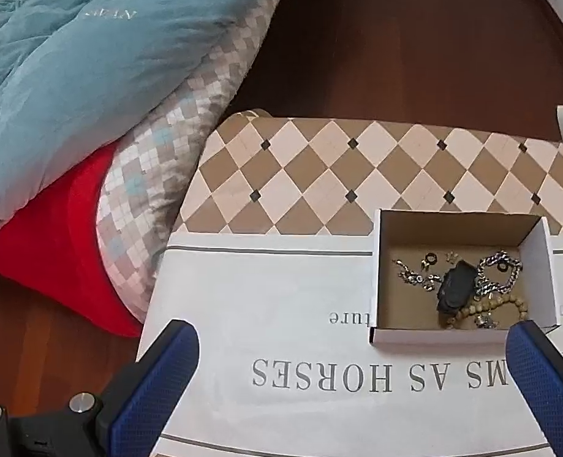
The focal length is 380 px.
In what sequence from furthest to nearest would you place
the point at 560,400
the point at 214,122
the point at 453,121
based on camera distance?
the point at 453,121 > the point at 214,122 > the point at 560,400

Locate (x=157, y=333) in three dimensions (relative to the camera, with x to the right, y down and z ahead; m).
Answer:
(-0.151, 0.123, 0.419)

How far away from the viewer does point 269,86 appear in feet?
4.111

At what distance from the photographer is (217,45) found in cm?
65.0

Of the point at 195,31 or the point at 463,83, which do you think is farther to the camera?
the point at 463,83

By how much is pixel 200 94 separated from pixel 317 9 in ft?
3.849

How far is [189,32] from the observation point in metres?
0.528

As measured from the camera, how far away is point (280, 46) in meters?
1.357

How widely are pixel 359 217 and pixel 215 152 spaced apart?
0.755 ft

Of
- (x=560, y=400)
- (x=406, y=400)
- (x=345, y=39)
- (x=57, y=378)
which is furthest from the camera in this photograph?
(x=345, y=39)

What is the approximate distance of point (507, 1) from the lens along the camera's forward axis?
53.29 inches

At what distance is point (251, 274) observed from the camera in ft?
1.414

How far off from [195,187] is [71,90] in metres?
0.230

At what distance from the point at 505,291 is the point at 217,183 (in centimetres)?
38.3

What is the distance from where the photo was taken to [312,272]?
418mm

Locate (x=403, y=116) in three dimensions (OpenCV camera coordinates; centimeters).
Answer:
(37.3, -35.0, 109.1)

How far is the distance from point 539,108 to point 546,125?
8.5 centimetres

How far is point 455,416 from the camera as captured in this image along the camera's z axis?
312mm

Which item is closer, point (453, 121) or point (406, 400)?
point (406, 400)

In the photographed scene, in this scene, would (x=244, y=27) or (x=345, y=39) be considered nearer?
(x=244, y=27)

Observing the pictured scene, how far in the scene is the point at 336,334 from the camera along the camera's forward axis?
380 millimetres

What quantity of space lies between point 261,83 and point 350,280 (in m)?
1.043

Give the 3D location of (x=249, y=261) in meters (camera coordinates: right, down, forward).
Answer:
(-0.038, 0.039, 0.439)
